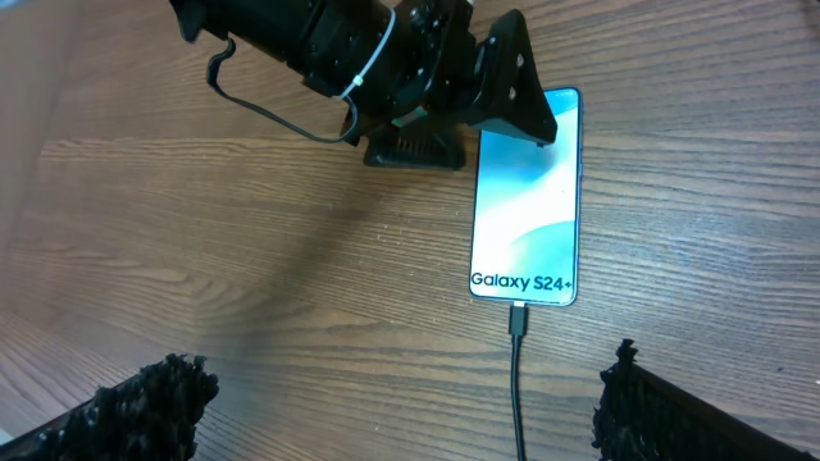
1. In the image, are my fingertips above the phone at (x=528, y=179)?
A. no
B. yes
A
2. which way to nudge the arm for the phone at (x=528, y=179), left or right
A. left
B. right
B
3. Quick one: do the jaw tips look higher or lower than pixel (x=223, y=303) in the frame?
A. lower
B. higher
A
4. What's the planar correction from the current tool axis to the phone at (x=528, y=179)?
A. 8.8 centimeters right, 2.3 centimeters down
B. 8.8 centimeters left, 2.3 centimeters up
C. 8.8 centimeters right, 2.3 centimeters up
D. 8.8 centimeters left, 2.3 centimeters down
A
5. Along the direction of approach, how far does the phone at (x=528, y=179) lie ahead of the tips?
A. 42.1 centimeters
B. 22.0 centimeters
B
